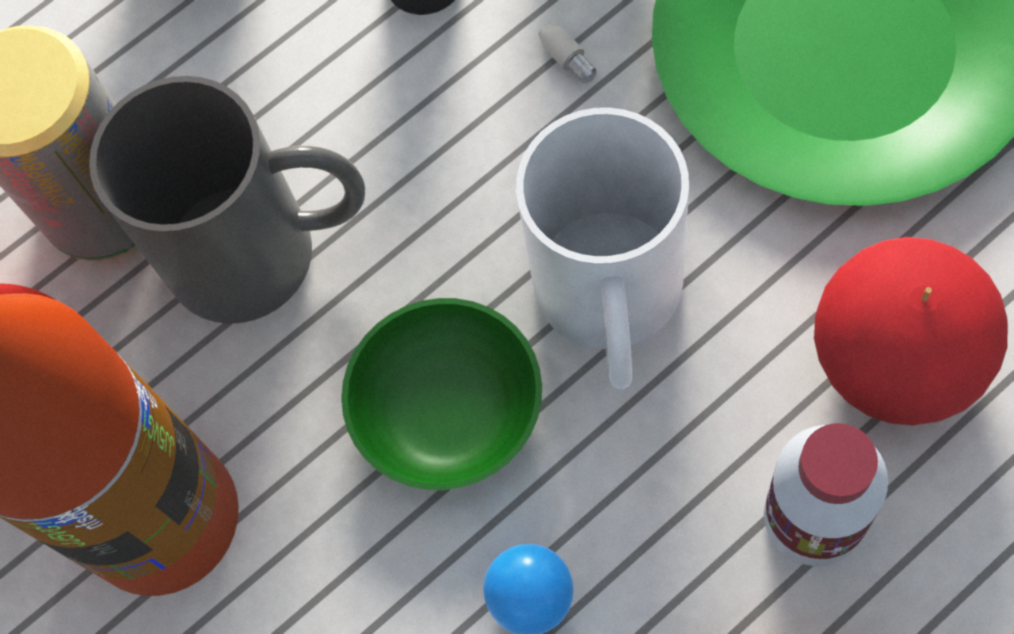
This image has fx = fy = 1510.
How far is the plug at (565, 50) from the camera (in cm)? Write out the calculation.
True size ≈ 3.9 cm
Endpoints: (542, 27), (593, 78)
Size in the image = √((593 - 542)² + (78 - 27)²) = 72 px
Depth = focal length × true size / size in the image = 1510 × 3.9 / 72 = 81.8 cm
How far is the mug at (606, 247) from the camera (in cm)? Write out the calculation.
True size ≈ 7.2 cm
Endpoints: (525, 243), (684, 252)
Size in the image = √((684 - 525)² + (252 - 243)²) = 159 px
Depth = focal length × true size / size in the image = 1510 × 7.2 / 159 = 68.4 cm
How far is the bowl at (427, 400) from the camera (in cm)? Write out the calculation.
True size ≈ 9.3 cm
Endpoints: (352, 438), (532, 348)
Size in the image = √((532 - 352)² + (438 - 348)²) = 201 px
Depth = focal length × true size / size in the image = 1510 × 9.3 / 201 = 69.9 cm
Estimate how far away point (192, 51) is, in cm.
80.4
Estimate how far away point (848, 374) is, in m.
0.65
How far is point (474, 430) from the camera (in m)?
0.71
